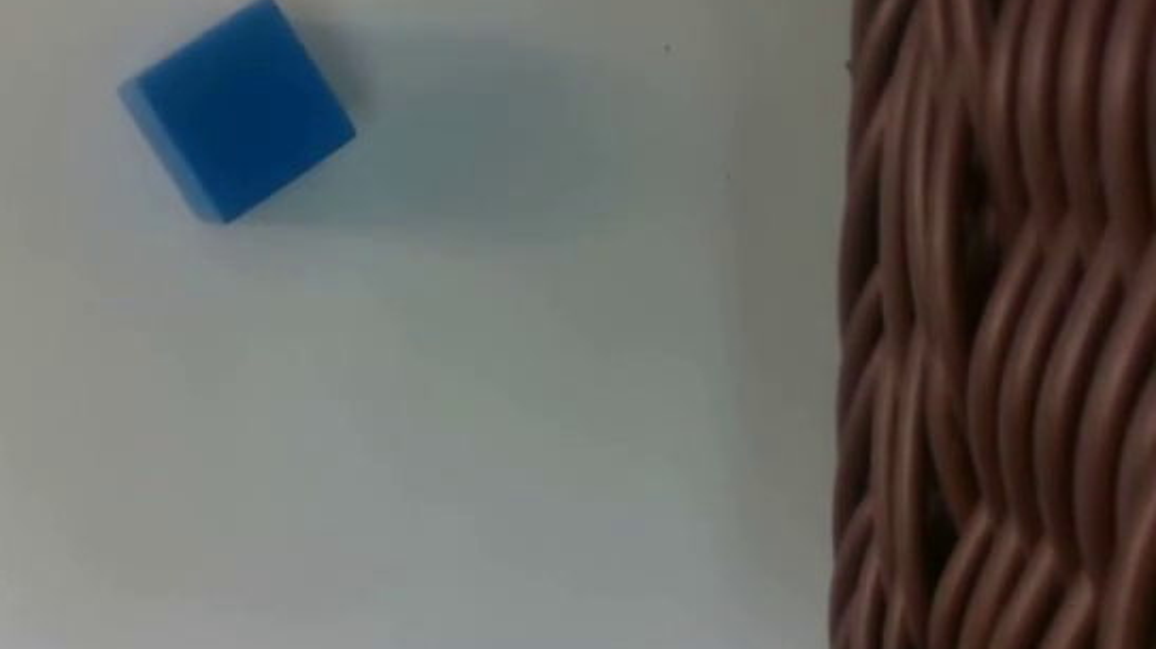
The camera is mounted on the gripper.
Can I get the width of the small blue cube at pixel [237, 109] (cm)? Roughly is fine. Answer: 4cm
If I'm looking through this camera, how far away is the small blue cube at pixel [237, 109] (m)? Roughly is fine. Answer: 0.24m
